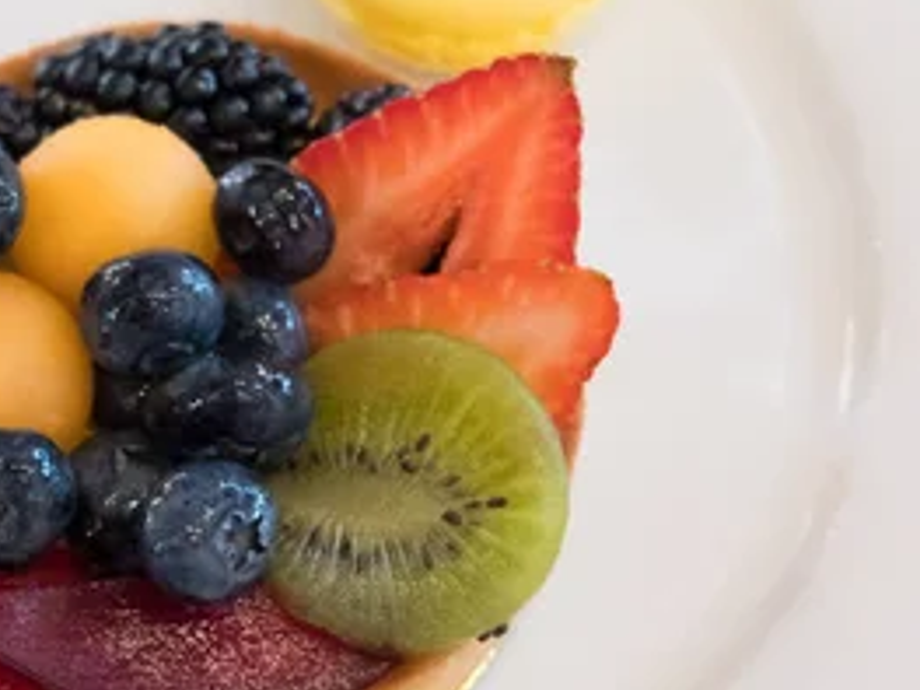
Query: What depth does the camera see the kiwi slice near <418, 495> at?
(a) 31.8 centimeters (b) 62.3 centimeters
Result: (a)
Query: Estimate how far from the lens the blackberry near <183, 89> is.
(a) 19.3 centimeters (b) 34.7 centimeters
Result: (b)
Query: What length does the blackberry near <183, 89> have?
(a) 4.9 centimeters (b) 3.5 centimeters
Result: (b)
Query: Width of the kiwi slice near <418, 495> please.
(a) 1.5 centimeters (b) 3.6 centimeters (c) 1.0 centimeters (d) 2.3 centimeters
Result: (b)
